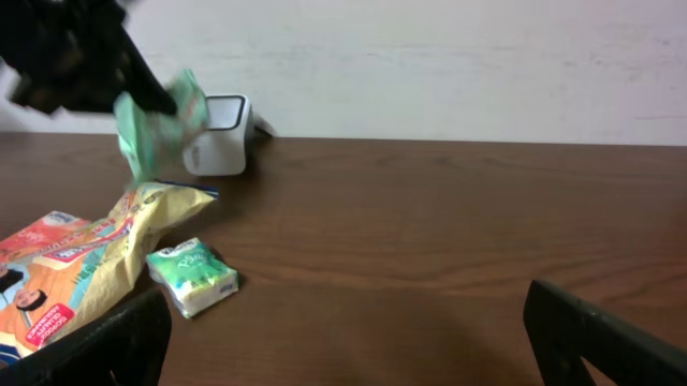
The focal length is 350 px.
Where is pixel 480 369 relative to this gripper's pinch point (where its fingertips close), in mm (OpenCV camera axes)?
(101, 93, 154)

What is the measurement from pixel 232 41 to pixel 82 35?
13.17 inches

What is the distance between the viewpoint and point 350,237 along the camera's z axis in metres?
0.381

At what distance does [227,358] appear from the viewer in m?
0.261

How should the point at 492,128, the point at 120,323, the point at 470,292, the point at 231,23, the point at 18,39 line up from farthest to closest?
1. the point at 492,128
2. the point at 231,23
3. the point at 470,292
4. the point at 18,39
5. the point at 120,323

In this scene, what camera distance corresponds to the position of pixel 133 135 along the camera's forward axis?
0.295 meters

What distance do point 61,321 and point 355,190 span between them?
0.323 meters

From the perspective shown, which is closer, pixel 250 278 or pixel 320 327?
pixel 320 327

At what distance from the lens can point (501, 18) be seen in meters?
0.502

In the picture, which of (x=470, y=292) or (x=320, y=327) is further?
(x=470, y=292)

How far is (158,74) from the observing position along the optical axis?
1.945ft

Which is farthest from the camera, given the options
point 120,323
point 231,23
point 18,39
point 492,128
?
point 492,128

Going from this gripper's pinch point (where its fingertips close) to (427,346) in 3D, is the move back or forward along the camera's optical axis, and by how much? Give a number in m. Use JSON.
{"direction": "forward", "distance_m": 0.171}

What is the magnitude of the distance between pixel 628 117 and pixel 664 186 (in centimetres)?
15.5

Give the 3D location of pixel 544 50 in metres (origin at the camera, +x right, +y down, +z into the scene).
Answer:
(0.307, -0.211, 0.518)

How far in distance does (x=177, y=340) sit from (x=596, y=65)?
0.652m

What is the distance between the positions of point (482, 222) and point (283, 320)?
247mm

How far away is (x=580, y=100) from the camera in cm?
54.8

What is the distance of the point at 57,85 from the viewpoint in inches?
9.75

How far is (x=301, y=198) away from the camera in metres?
0.452

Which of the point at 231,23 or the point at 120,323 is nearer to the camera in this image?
the point at 120,323

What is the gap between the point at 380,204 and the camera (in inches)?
17.10

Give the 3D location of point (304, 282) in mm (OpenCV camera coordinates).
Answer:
(-34, 85, 325)

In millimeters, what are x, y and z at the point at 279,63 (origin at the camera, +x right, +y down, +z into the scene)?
(-99, -208, 564)

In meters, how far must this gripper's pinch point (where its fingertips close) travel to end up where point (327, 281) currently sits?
0.236

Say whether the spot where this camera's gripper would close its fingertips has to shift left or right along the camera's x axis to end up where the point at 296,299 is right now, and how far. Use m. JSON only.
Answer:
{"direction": "left", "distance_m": 0.038}

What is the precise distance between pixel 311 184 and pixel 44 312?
0.307 metres
